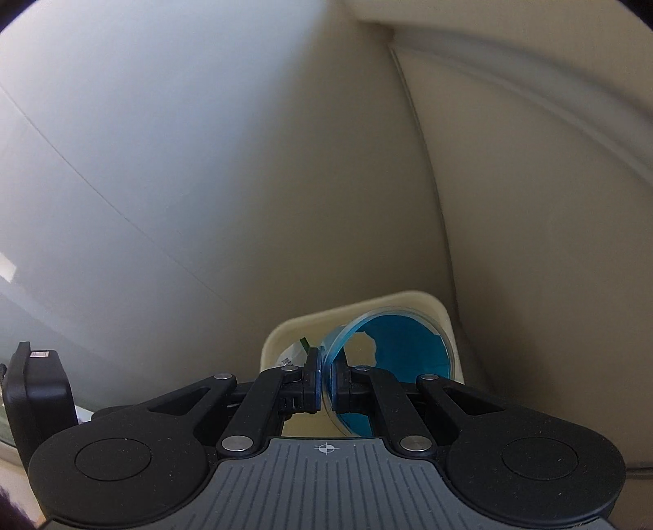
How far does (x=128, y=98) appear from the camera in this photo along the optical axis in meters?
0.197

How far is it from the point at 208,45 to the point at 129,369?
557mm

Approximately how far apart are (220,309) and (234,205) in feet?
0.575

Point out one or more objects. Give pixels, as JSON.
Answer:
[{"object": "blue plastic cup", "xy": [402, 341]}, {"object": "wrapper", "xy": [292, 355]}, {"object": "bin", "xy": [429, 304]}]

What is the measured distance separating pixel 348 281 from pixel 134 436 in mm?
401

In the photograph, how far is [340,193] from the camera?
0.339 metres

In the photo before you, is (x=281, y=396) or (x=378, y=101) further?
(x=378, y=101)

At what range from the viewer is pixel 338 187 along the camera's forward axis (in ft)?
1.094

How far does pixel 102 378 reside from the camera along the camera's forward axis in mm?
490

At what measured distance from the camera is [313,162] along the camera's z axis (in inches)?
11.99

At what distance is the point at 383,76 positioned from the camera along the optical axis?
0.806 ft

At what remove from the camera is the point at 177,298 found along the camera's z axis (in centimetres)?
39.3

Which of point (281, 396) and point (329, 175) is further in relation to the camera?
point (329, 175)

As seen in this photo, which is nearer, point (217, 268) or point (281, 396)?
point (281, 396)

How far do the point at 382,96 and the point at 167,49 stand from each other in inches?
8.27

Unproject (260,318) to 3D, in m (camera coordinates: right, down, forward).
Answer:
(-0.108, 0.053, 0.462)

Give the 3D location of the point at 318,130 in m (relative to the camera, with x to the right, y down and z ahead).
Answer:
(-0.012, -0.153, 0.279)

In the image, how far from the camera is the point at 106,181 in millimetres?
247
